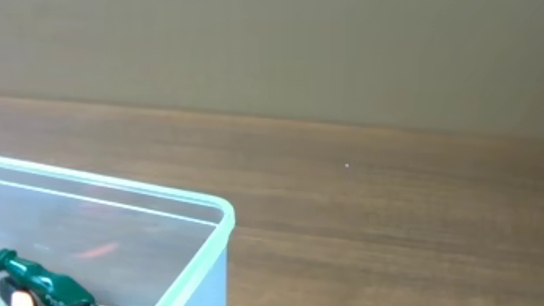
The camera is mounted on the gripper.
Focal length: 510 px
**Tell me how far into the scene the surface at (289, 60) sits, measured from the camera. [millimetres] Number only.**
621

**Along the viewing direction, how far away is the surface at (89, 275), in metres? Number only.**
0.361

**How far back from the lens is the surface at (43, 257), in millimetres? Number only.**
369

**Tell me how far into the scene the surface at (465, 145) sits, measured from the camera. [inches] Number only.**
22.5

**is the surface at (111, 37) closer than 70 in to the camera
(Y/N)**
Y

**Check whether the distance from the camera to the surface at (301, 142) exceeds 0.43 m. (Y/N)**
Y

